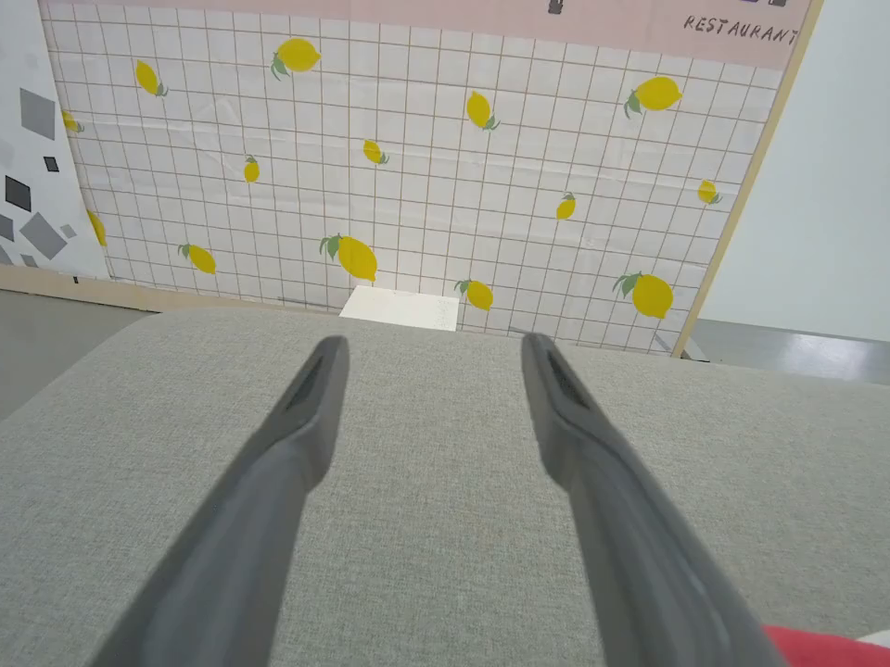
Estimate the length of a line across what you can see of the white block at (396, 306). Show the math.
Actual size ~ 22.0 cm
Edges: (347, 300), (457, 315)
Size in the image = sqrt((457 - 347)**2 + (315 - 300)**2) = 111 px
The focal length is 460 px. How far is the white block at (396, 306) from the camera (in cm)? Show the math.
Depth = focal length * actual size / size in the image = 460 * 22.0 / 111 = 91.2 cm
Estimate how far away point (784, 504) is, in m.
0.264
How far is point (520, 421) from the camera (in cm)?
31.7
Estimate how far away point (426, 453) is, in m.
0.286
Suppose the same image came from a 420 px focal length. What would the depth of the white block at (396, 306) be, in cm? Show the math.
Depth = focal length * actual size / size in the image = 420 * 22.0 / 111 = 83.2 cm
